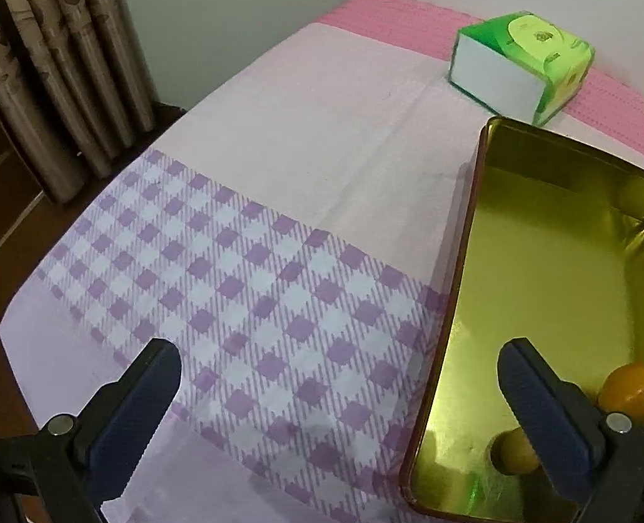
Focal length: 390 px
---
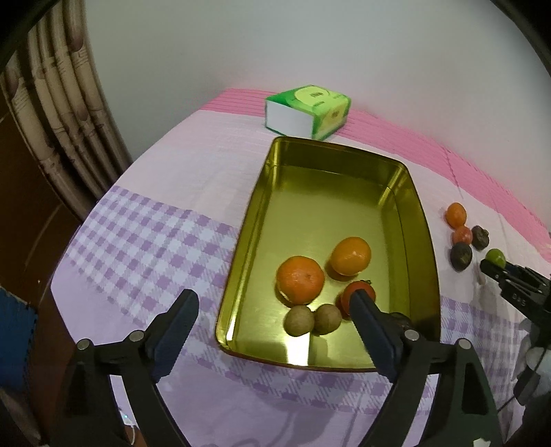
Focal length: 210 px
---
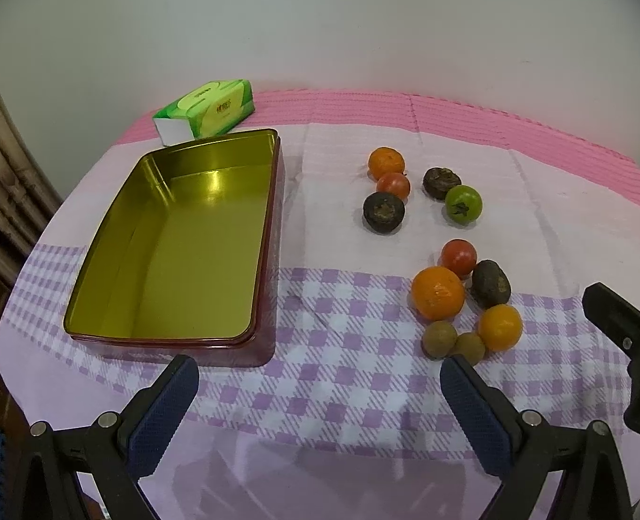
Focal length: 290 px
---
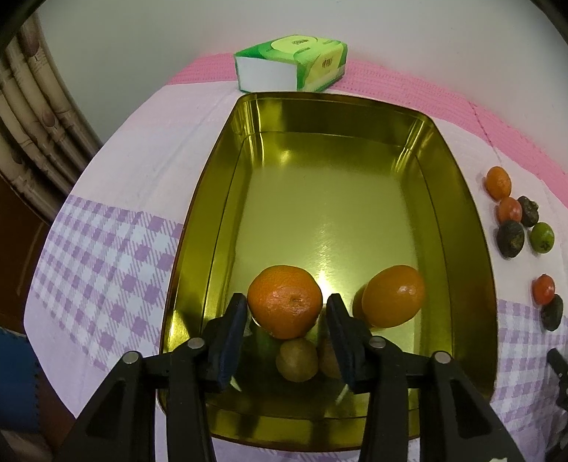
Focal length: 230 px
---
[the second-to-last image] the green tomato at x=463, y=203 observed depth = 9.4 inches.
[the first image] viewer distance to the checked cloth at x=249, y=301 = 8.6 inches.
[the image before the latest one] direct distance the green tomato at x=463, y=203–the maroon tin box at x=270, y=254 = 6.9 inches.
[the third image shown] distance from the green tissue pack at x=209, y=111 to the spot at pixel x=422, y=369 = 15.6 inches.
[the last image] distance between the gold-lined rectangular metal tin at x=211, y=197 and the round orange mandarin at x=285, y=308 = 3.3 inches.
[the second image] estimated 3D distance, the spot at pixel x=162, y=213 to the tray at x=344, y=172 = 9.4 inches.
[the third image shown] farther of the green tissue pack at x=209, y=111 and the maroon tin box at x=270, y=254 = The green tissue pack.
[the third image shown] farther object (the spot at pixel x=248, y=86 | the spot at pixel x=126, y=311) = The spot at pixel x=248, y=86.
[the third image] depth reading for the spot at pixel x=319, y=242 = 10.0 inches.
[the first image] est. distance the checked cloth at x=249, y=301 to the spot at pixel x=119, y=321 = 3.3 inches.
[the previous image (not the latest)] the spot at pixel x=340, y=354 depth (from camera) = 7.7 inches.
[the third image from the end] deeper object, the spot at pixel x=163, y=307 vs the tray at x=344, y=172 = The tray at x=344, y=172.
